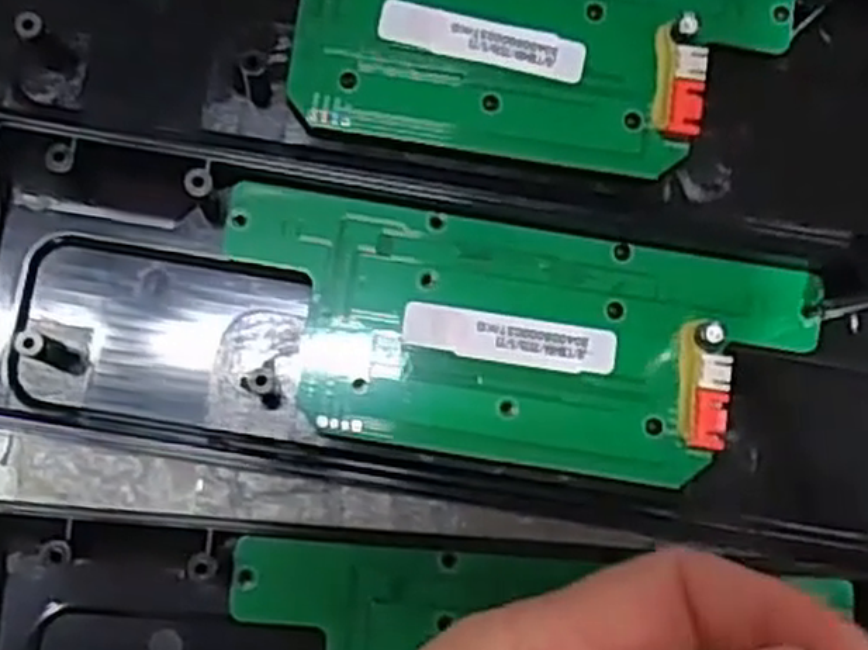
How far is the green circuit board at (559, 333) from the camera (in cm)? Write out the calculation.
Opposite edges: (224, 251), (815, 348)
True size ≈ 13.8 cm
Apparent size = √((815 − 224)² + (348 − 251)²) = 599 px
Focal length ≈ 1030 px
Depth = focal length × true size / apparent size = 1030 × 13.8 / 599 = 23.7 cm
